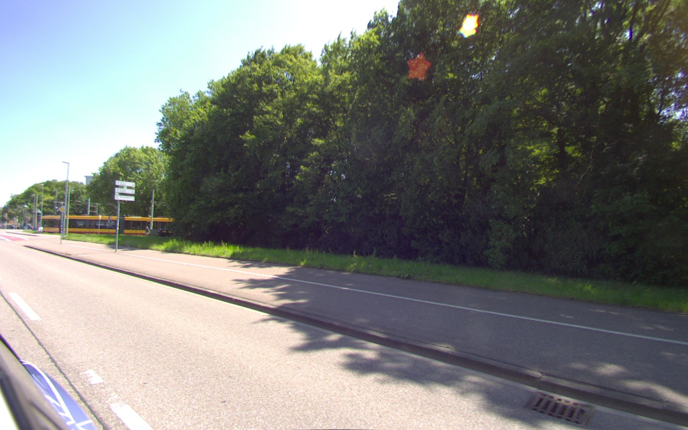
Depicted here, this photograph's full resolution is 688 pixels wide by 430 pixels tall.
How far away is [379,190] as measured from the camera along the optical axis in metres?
18.8

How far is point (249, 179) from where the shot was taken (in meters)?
30.2

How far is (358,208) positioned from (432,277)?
31.1 ft

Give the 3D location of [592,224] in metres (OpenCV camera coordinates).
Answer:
(8.85, 0.36, 12.44)

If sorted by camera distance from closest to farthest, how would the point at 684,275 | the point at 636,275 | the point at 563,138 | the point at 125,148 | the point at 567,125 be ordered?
the point at 684,275 → the point at 636,275 → the point at 567,125 → the point at 563,138 → the point at 125,148

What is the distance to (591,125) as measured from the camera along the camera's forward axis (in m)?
13.3

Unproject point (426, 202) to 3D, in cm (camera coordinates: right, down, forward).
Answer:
(395, -47, 1597)

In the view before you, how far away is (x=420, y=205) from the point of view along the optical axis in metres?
16.0

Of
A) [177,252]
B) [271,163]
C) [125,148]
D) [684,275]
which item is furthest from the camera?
[125,148]

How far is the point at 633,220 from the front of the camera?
10058 millimetres

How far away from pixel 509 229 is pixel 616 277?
3.32 m

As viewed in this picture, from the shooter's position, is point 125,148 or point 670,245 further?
point 125,148

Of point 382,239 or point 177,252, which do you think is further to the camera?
point 177,252

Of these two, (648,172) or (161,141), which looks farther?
(161,141)

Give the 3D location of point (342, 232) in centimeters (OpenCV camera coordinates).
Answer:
(25, 108, 2174)

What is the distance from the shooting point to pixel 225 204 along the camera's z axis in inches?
977

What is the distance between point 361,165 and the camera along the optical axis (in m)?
21.3

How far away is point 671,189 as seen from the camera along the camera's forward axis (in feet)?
34.4

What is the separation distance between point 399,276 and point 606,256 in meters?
6.77

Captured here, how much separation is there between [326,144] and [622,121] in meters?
13.9

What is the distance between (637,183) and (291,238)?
2029 cm

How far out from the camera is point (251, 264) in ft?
48.7

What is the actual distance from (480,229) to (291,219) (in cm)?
1569
